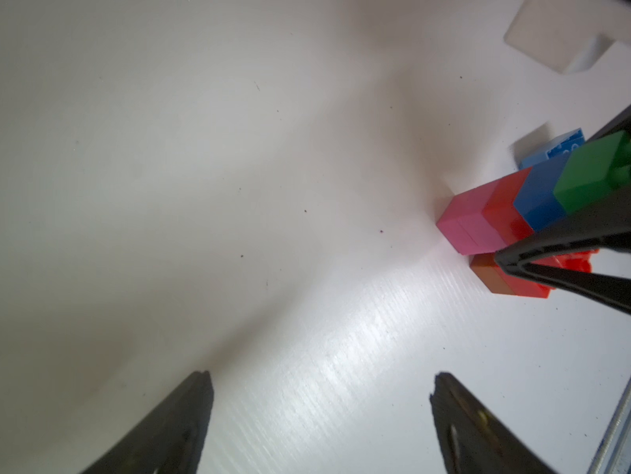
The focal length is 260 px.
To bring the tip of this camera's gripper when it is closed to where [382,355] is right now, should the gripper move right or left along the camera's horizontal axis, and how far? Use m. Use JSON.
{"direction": "right", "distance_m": 0.040}

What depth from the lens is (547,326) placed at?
0.227 meters

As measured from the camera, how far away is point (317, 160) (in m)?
0.163

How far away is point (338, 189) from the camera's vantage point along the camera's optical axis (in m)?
0.167

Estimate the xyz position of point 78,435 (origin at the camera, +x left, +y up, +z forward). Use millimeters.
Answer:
(101, -79, 116)

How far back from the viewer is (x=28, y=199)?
0.383ft

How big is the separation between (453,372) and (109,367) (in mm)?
205

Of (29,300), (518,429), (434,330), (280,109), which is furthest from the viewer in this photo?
(518,429)

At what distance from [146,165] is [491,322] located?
251mm

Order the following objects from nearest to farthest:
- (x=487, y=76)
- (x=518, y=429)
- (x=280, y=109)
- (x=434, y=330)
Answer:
(x=280, y=109)
(x=434, y=330)
(x=518, y=429)
(x=487, y=76)

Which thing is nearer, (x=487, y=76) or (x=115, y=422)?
(x=115, y=422)

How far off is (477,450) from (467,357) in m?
0.147

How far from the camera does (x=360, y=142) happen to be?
0.175 metres

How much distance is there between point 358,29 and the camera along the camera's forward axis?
18.3cm

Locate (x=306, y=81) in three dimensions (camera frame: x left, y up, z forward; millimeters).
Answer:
(5, 91, 166)

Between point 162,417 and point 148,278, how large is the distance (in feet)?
0.243

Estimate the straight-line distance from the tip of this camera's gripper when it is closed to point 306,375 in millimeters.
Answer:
61

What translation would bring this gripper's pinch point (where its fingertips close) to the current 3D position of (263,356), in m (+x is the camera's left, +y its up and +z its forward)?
(0.031, -0.010, 0.049)

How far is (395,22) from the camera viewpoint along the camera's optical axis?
19.5cm

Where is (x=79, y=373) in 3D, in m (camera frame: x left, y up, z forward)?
(0.102, -0.056, 0.118)

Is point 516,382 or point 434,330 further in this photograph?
point 516,382

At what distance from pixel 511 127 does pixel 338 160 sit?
17.8cm

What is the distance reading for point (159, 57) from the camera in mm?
139

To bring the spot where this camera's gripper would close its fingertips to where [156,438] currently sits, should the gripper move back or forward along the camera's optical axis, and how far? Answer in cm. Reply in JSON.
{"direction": "back", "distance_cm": 2.9}

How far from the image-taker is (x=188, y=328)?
133mm

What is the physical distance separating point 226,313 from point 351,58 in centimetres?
17.1

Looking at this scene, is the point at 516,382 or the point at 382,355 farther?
the point at 516,382
